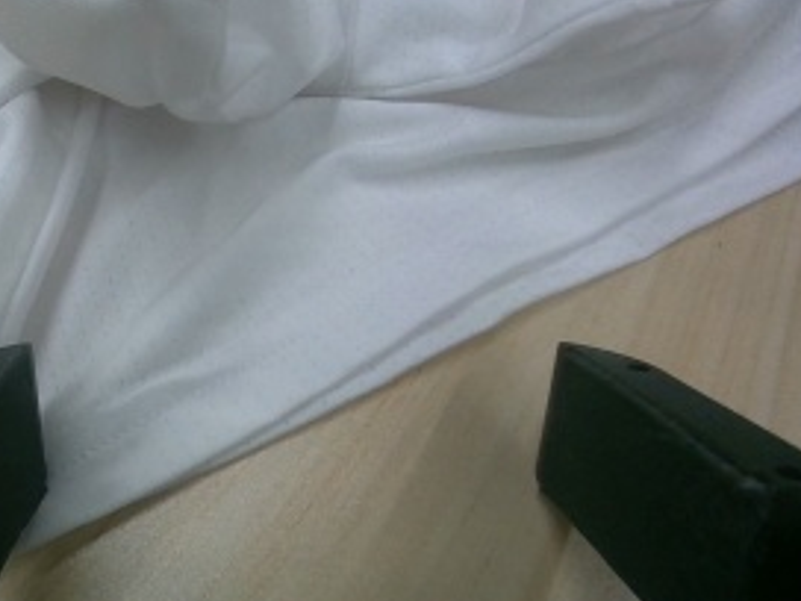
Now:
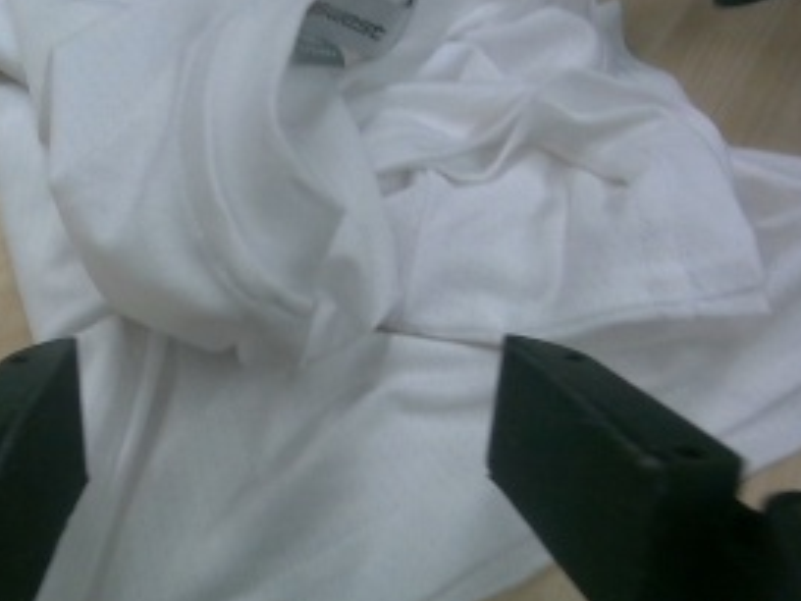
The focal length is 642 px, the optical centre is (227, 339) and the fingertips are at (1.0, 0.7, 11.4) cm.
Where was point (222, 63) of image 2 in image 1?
out of view
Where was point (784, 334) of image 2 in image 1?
[779, 54]
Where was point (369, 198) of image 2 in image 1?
out of view
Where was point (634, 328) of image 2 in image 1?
[606, 36]
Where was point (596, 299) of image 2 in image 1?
[561, 6]
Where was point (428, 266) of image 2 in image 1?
[375, 11]
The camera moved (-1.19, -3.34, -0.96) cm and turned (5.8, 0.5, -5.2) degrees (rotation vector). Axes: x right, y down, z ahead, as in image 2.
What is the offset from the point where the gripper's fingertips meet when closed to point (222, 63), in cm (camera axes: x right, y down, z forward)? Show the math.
Match in image 1: out of view, so can't triangulate
Estimated depth ≈ 11.3 cm
Right of the camera = (x − centre x) × depth / focal length = (222 − 227) × 11.3 / 642 = -0.1 cm
Down from the camera = (y − centre y) × depth / focal length = (63 − 339) × 11.3 / 642 = -4.9 cm
From the fingertips = (right, down, depth) − fingertips = (-0.1, -4.9, 11.3) − (1.0, 0.7, 11.4) = (-1.1, -5.6, -0.1) cm
Between the fingers? no
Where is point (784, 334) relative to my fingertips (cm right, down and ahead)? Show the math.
Match in image 1: (779, 54)
Lens distortion: small
With the camera's turn undone = (779, 54) rotated by (-5.8, -0.5, 5.2) degrees = (770, 178)
Parallax in y = 178 − 334 = -156 px
Pixels from centre = 178 − 339 = -161 px
Depth = (focal length × move down − pixels from centre × move ahead) / parallax = (642 × (-3.34) − (-161) × (-0.96)) / (-156) = (-2144.28 − 154.56) / (-156) = -2298.84 / (-156) = 14.7 cm
Right of the camera = (x − centre x) × depth / focal length = (784 − 227) × 14.7 / 642 = 12.8 cm
Down from the camera = (y − centre y) × depth / focal length = (334 − 339) × 14.7 / 642 = -0.1 cm
From the fingertips = (right, down, depth) − fingertips = (12.8, -0.1, 14.7) − (1.0, 0.7, 11.4) = (11.8, -0.8, 3.3) cm
Between the fingers? no
